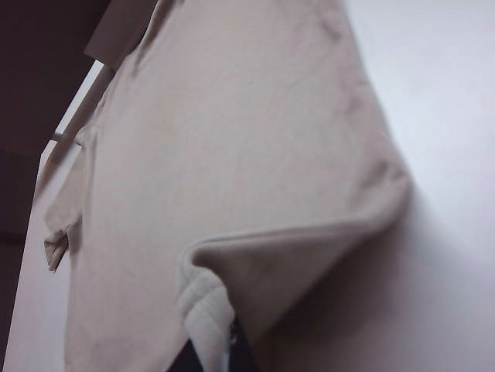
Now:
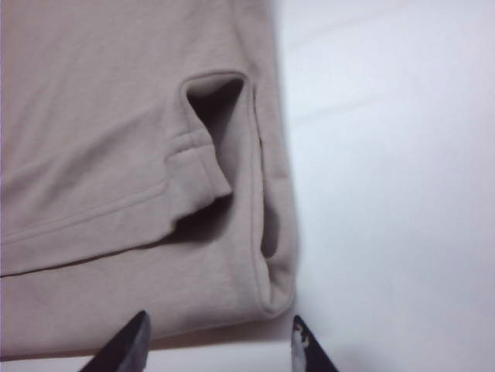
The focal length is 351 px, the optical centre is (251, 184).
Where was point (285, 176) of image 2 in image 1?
[367, 89]
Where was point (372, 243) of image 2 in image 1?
[430, 100]
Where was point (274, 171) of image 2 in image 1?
[360, 89]
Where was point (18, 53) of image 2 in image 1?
[187, 102]
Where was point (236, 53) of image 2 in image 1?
[326, 39]
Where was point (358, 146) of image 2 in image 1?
[410, 53]
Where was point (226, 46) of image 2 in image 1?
[319, 38]
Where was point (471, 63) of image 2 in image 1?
out of view
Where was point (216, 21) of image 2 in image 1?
[311, 28]
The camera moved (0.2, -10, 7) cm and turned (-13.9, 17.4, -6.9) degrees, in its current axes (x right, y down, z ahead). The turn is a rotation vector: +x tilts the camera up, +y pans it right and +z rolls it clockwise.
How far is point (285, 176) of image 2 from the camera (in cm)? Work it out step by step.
Match in image 1: (367, 89)
Lens distortion: small
Corrected for the turn = (367, 89) rotated by (13.9, -17.4, 6.9) degrees = (278, 7)
Shift in y = 7 − 176 = -169 px
Pixels from centre = 7 − 184 = -177 px
Depth = (focal length × move down − pixels from centre × move ahead) ÷ shift = (351 × (-10) − (-177) × 7) ÷ (-169) = (-3510 − (-1239)) ÷ (-169) = -2271 ÷ (-169) = 13.4 cm
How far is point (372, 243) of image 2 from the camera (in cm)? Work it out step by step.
Match in image 1: (430, 100)
Lens distortion: small
Corrected for the turn = (430, 100) rotated by (13.9, -17.4, 6.9) degrees = (332, 33)
Shift in y = 33 − 243 = -210 px
Pixels from centre = 33 − 184 = -151 px
Depth = (focal length × move down − pixels from centre × move ahead) ÷ shift = (351 × (-10) − (-151) × 7) ÷ (-210) = (-3510 − (-1057)) ÷ (-210) = -2453 ÷ (-210) = 11.7 cm
